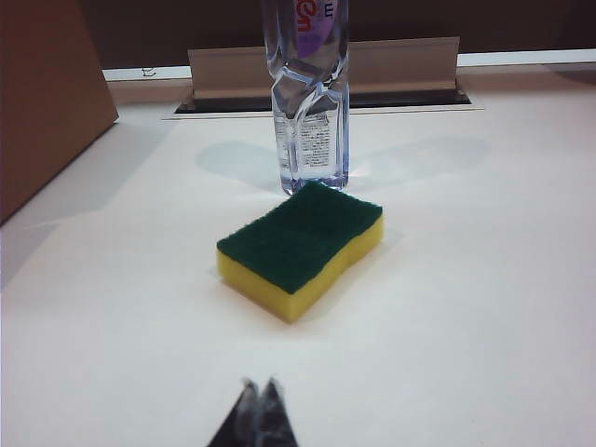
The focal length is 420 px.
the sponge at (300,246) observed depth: 11.1 in.
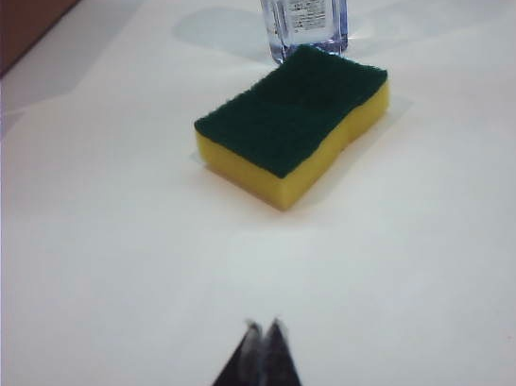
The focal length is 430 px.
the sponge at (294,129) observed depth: 9.4 in.
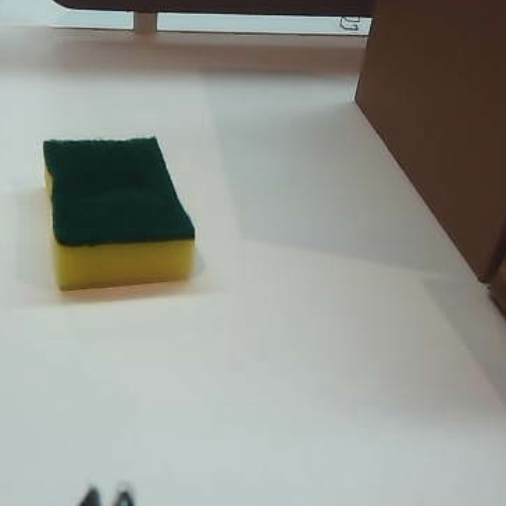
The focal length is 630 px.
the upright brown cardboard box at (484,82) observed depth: 13.0 in.
